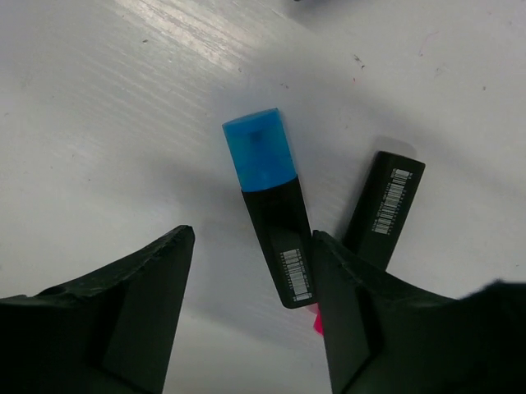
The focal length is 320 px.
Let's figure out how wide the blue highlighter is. 26 millimetres or so.
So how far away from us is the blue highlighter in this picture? It's 147 millimetres away.
